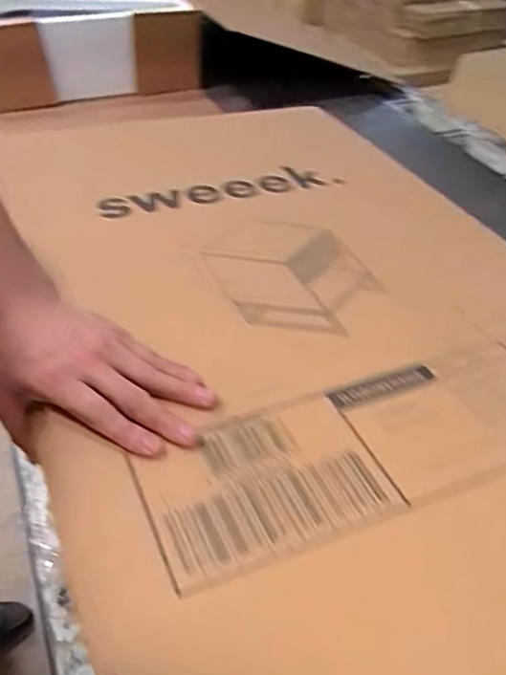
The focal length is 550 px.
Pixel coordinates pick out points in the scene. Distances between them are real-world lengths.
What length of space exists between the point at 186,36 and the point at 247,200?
811mm

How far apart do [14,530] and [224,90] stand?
3.919 feet

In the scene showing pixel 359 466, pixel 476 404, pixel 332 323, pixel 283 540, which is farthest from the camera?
pixel 332 323

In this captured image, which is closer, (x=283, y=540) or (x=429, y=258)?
(x=283, y=540)

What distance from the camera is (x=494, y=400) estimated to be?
41.8 cm

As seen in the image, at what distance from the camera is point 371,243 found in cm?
56.6

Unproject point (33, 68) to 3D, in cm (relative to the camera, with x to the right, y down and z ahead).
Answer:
(-45.4, -54.7, 119.0)

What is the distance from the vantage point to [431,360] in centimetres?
44.4

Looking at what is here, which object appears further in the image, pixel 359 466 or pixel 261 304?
pixel 261 304

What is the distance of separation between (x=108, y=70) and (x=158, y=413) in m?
1.078

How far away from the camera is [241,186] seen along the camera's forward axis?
63.9 centimetres

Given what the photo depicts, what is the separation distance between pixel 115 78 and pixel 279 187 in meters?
0.768

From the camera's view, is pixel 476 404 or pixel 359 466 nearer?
pixel 359 466

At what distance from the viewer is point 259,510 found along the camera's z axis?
13.13 inches

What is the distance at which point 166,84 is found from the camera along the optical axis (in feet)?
4.153

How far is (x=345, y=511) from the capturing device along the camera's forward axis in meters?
0.336

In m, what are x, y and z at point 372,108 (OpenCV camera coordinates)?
(0.254, -0.485, 1.269)

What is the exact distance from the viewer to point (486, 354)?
0.456 metres

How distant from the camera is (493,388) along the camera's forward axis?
0.427 metres

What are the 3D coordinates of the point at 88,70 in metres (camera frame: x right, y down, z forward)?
(-0.345, -0.551, 1.212)

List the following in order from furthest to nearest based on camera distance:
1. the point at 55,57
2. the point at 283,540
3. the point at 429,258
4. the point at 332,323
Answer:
the point at 55,57, the point at 429,258, the point at 332,323, the point at 283,540

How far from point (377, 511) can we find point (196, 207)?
0.382m

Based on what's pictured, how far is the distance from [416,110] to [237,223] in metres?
0.889
